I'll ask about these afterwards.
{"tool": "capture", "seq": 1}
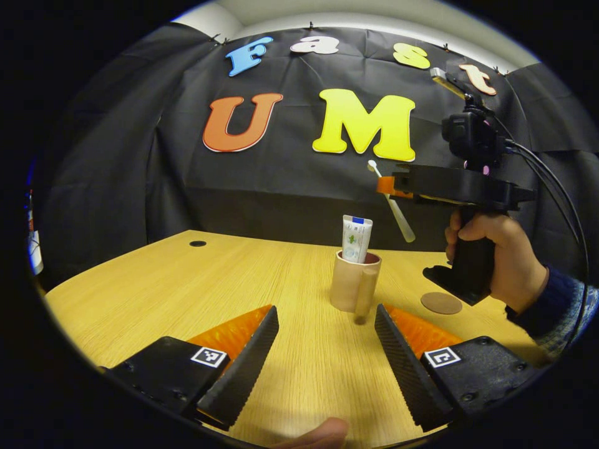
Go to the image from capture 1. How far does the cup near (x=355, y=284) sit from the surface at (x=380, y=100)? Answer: 692 mm
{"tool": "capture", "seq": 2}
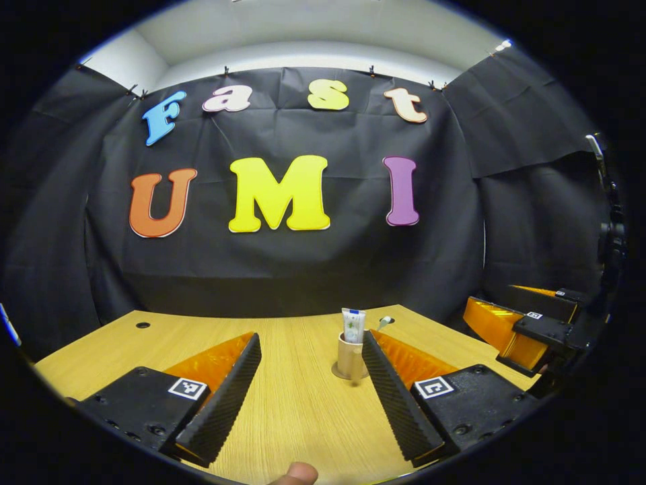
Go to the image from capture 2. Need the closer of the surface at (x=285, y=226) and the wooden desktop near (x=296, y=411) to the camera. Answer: the wooden desktop near (x=296, y=411)
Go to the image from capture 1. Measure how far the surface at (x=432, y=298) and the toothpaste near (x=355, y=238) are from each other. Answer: 231 mm
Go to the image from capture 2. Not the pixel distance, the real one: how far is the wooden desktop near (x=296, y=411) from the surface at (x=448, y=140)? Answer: 884 mm
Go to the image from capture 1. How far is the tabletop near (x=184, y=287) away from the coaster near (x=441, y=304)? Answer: 473 mm
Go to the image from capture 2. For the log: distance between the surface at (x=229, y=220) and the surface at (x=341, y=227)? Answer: 289 mm
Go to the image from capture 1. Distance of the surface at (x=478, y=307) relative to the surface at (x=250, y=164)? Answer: 753 mm
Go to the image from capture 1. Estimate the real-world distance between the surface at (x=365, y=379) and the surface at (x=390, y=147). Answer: 667 mm
